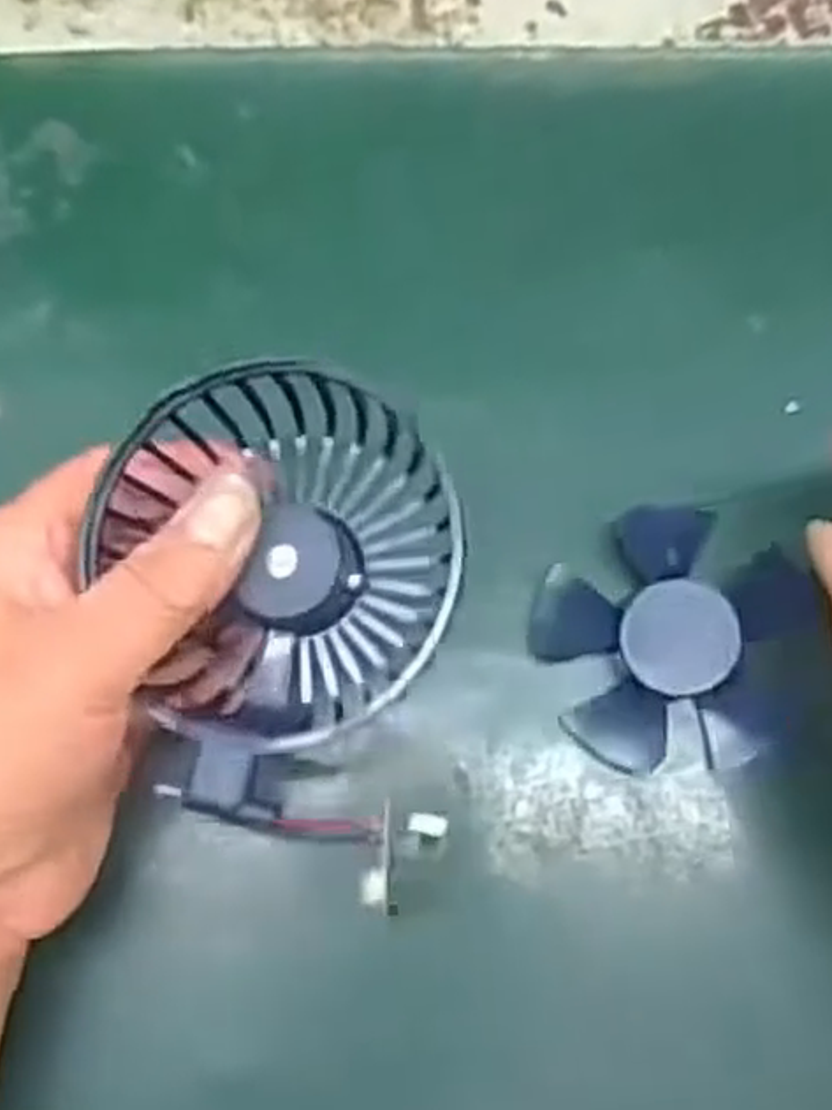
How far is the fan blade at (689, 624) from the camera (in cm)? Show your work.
Opposite edges: (529, 620), (816, 620)
Actual size ≈ 7.8 cm
Apparent size = 816 - 529 = 287 px
Focal length ≈ 1260 px
Depth = focal length × actual size / apparent size = 1260 × 7.8 / 287 = 34.2 cm
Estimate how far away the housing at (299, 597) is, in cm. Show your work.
Opposite edges: (284, 360), (284, 835)
Actual size ≈ 11.5 cm
Apparent size = 835 - 360 = 475 px
Depth = focal length × actual size / apparent size = 1260 × 11.5 / 475 = 30.5 cm
